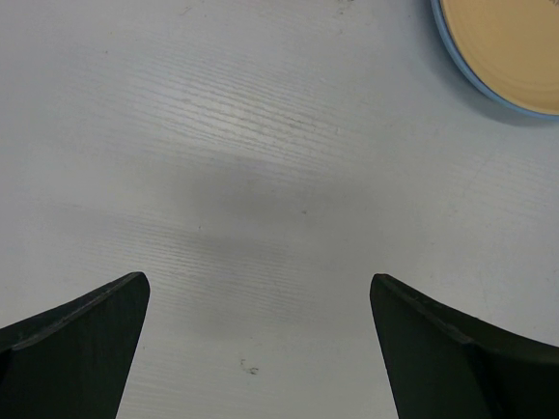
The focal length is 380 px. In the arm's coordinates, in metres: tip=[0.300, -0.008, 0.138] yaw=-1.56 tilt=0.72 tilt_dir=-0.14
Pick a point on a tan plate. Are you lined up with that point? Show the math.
Tan plate: at (522, 45)
Where the gripper would land if lowered straight down: (243, 232)
Gap right in the picture ~ 0.187 m
Gap up in the picture ~ 0.128 m
Picture right, in the arm's axes = (cos(yaw), sin(yaw)) = (cos(-1.56), sin(-1.56)) = (0.011, -1.000)
Picture up, in the arm's axes = (-sin(yaw), cos(yaw)) = (1.000, 0.011)
Move = gap right * picture right + gap up * picture up = 0.187 * (0.011, -1.000) + 0.128 * (1.000, 0.011) = (0.130, -0.186) m
Goal = tip + move = (0.300, -0.008) + (0.130, -0.186) = (0.430, -0.194) m
Distance to move = sqrt(0.130**2 + (-0.186)**2) = 0.227 m
Lined up (within 0.02 m)? 0.227 >= 0.02, so no
